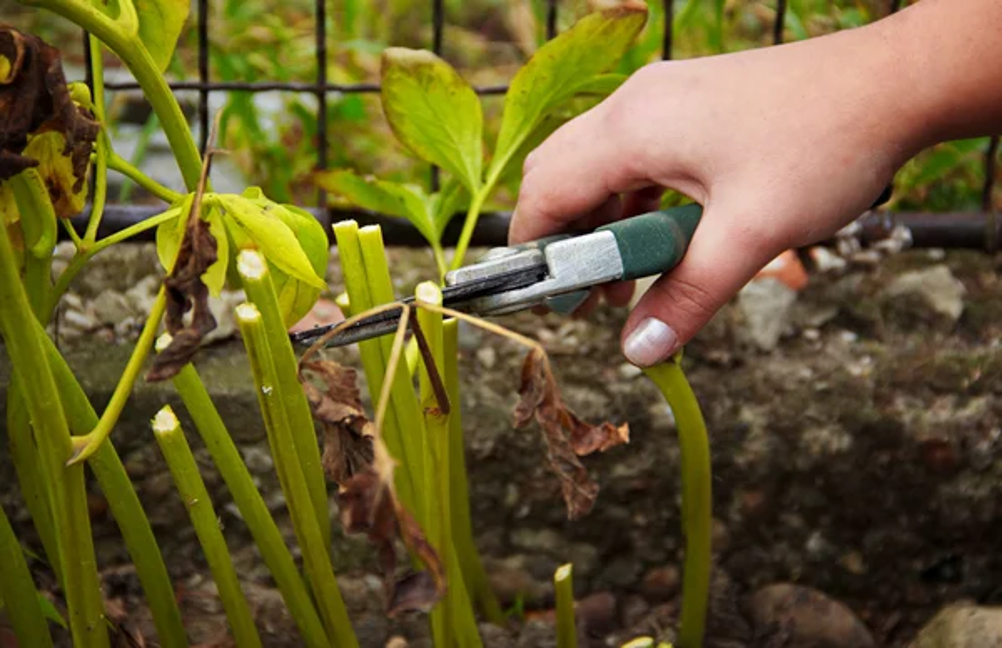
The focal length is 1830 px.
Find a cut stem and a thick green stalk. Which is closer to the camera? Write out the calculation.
Cut stem: at (288, 379), depth: about 54.1 cm
Thick green stalk: at (463, 490), depth: about 62.5 cm
Comparison: 54.1 < 62.5
Closer: cut stem
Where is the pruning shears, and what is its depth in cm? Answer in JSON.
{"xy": [551, 273], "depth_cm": 56.1}
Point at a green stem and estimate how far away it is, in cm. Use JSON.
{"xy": [122, 505], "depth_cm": 55.7}
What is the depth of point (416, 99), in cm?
64.4
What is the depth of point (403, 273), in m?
0.83
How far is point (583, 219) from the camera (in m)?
0.62
